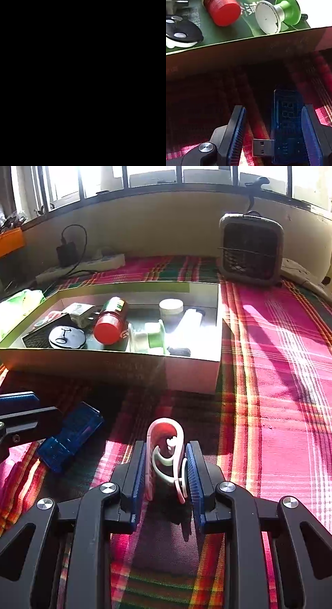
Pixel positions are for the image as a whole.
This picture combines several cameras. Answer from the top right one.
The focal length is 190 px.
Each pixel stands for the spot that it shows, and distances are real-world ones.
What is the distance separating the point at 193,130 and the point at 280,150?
63mm

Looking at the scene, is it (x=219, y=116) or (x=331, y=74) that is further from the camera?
(x=331, y=74)

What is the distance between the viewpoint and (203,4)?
0.17 metres

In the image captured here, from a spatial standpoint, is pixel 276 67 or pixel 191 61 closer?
pixel 191 61

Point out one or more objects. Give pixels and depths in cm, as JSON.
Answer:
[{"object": "green spool", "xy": [279, 12], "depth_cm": 16.2}, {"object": "translucent blue USB meter", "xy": [288, 123], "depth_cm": 12.5}, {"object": "open box", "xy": [211, 64], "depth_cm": 14.3}]

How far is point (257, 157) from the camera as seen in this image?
0.13 meters

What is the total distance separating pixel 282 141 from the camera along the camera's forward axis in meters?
0.12

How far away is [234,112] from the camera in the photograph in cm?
11.5

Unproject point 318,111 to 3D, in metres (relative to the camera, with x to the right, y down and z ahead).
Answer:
(0.055, 0.024, 0.146)

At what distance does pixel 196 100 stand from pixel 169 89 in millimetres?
26

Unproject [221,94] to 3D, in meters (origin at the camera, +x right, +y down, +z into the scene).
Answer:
(-0.022, 0.009, 0.150)

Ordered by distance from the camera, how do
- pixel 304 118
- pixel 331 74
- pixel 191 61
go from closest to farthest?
pixel 304 118 < pixel 191 61 < pixel 331 74

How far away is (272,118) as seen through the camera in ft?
0.43

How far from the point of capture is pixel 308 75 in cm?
16.3

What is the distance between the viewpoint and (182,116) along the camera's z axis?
0.14m

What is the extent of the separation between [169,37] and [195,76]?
3.8 centimetres

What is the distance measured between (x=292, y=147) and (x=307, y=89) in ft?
0.19

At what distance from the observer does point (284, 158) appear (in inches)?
4.51
